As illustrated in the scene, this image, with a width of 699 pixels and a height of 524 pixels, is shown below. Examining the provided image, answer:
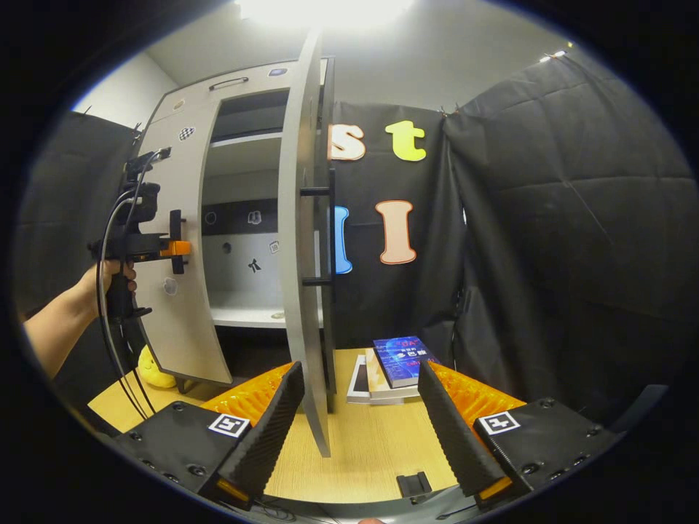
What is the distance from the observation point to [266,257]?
0.47m

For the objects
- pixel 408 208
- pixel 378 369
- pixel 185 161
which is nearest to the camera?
pixel 185 161

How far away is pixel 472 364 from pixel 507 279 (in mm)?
246

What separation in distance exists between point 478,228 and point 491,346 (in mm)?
313

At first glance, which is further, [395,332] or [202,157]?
[395,332]

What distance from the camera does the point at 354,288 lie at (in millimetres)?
513

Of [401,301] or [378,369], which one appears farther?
[401,301]

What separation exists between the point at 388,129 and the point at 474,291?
1.577 feet

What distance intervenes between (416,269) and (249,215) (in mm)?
387

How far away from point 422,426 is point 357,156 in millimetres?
608

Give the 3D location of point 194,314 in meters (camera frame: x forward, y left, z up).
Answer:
(0.275, 0.224, -0.082)

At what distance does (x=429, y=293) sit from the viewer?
51.7cm

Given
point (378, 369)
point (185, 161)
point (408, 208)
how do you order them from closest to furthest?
point (185, 161) < point (378, 369) < point (408, 208)

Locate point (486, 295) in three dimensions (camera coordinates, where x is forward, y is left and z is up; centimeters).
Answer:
(45.4, -30.5, -8.5)

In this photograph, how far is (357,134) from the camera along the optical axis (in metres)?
0.48

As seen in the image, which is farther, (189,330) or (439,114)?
(439,114)

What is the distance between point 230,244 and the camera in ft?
1.43

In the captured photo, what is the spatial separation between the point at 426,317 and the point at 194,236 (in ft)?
1.68

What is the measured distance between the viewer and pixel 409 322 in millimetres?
534

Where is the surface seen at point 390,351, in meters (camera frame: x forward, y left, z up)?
(0.365, -0.069, -0.173)

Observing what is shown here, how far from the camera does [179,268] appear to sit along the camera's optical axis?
253 millimetres

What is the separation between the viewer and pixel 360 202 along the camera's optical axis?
1.621 feet

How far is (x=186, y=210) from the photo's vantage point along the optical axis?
25.3cm
